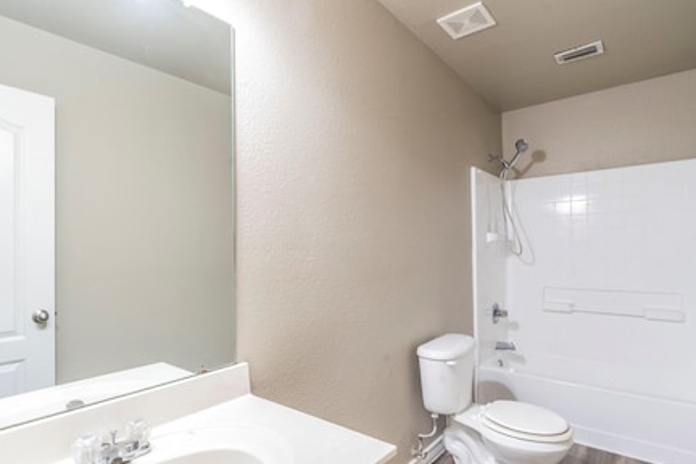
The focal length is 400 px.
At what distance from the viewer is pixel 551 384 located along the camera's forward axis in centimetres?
245

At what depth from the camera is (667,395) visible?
7.89 feet

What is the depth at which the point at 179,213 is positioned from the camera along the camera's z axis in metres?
1.22

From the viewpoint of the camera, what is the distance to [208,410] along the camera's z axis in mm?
1116

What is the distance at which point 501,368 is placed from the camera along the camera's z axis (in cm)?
265

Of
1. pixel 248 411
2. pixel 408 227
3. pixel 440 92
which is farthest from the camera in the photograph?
pixel 440 92

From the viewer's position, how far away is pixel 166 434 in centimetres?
97

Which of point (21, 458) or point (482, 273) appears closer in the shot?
point (21, 458)

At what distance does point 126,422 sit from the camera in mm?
955

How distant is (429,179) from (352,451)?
1.71 m

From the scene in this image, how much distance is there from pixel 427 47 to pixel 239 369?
2.01 metres

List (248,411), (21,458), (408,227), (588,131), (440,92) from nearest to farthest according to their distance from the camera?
(21,458)
(248,411)
(408,227)
(440,92)
(588,131)

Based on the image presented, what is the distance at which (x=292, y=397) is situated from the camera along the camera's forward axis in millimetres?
1389

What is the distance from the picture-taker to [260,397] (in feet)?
4.19

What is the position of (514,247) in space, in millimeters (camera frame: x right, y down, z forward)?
(1351, 142, 3216)

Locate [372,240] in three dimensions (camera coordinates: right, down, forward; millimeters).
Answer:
(117, 52, 1834)

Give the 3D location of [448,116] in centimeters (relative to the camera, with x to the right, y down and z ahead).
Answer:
(63, -69, 255)

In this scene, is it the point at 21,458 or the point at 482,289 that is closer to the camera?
the point at 21,458

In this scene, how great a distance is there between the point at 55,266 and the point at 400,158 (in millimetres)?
1522

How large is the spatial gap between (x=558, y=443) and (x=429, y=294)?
3.05 feet

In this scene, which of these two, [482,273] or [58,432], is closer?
[58,432]

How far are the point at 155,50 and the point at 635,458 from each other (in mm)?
3019

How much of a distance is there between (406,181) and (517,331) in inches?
71.8
